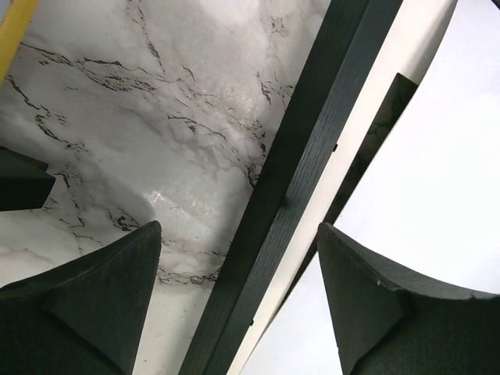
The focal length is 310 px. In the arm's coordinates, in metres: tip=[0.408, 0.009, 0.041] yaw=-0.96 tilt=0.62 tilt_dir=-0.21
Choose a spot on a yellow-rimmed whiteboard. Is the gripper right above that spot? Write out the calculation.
Yellow-rimmed whiteboard: pixel (18, 15)
Where the gripper would land: (219, 207)
Gap right in the image ≈ -0.064 m
Gap up in the image ≈ 0.090 m
Image right, in the arm's axes = (cos(yaw), sin(yaw)) = (cos(-0.96), sin(-0.96)) = (0.574, -0.819)
Image up, in the arm's axes = (-sin(yaw), cos(yaw)) = (0.819, 0.574)
Move = gap right × image right + gap up × image up = -0.064 × (0.574, -0.819) + 0.090 × (0.819, 0.574) = (0.037, 0.104) m
Goal = tip + move = (0.408, 0.009) + (0.037, 0.104) = (0.445, 0.113) m
Length of the move = √(0.037² + 0.104²) = 0.110 m
Lined up (within 0.02 m)? 0.110 ≥ 0.02, so no
